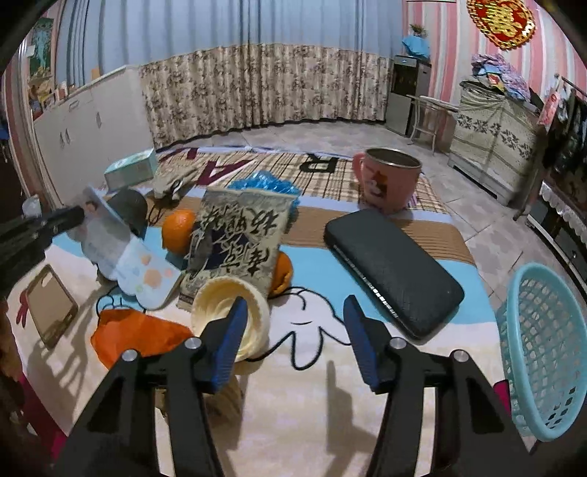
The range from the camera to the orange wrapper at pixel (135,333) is 140 millimeters.
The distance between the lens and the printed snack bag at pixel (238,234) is 188 millimeters.
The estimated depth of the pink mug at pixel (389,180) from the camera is 245 millimeters.
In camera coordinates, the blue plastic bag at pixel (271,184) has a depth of 249 millimeters.
